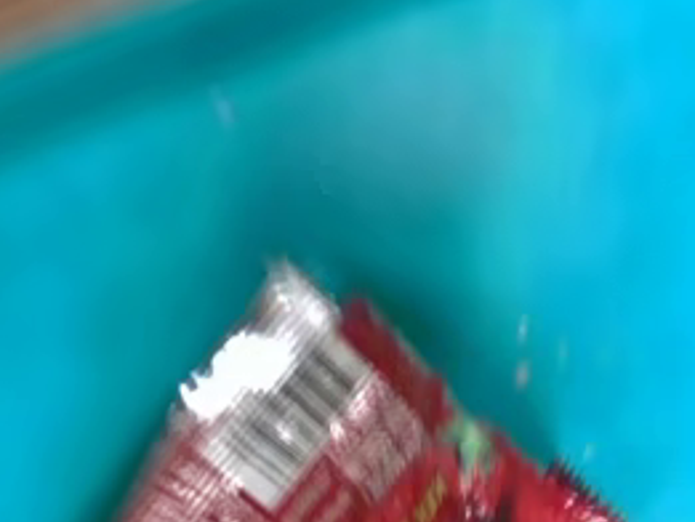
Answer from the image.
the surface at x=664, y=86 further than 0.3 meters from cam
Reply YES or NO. NO
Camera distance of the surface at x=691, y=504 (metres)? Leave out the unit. 0.161
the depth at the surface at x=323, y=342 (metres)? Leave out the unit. 0.151
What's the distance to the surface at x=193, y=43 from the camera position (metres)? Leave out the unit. 0.155
